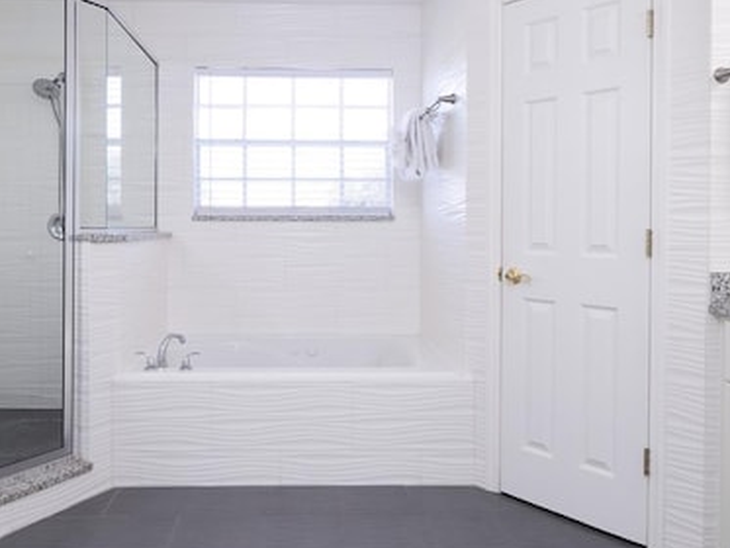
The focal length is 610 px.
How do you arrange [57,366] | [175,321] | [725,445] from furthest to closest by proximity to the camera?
[175,321] > [57,366] > [725,445]

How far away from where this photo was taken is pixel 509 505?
8.29 ft

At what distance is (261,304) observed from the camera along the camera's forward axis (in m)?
3.65

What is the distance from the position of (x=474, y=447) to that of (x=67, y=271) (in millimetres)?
1815

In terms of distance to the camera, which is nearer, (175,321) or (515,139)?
(515,139)

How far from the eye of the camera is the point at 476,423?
266 centimetres

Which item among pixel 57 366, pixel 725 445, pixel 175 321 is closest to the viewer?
pixel 725 445

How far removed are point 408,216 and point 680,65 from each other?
184 centimetres

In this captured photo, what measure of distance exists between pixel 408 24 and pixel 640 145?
75.4 inches

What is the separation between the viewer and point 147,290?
3.08 m

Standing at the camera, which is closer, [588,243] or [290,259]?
[588,243]

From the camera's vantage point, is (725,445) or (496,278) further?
(496,278)

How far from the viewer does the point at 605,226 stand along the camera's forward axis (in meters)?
2.26

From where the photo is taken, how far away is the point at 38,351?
235cm

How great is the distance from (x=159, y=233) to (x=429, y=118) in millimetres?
1572

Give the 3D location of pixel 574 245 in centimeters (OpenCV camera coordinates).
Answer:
(76, -11, 234)

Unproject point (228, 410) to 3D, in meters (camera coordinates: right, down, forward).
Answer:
(-0.57, 0.56, 2.55)

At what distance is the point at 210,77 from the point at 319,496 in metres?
2.44

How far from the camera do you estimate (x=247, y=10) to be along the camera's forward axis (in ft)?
11.5

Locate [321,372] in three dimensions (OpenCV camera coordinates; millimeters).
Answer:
(-190, 412, 2634)

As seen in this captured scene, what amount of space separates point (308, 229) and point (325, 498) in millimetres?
1632

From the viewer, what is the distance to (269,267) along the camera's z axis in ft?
11.9

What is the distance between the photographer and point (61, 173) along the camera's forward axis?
2343mm
